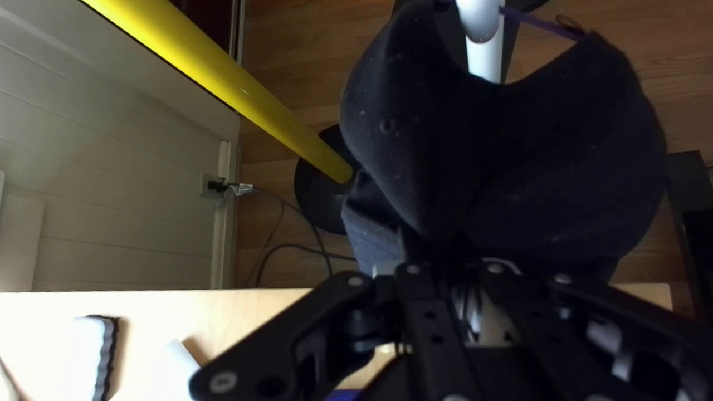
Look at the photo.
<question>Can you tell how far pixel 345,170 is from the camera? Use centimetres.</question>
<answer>114.0</answer>
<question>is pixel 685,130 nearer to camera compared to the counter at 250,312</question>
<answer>no</answer>
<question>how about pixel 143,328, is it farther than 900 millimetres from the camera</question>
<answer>no</answer>
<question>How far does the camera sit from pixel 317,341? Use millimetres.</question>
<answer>98</answer>
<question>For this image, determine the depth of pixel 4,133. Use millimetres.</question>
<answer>713</answer>
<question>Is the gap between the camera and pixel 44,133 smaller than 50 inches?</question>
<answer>yes</answer>
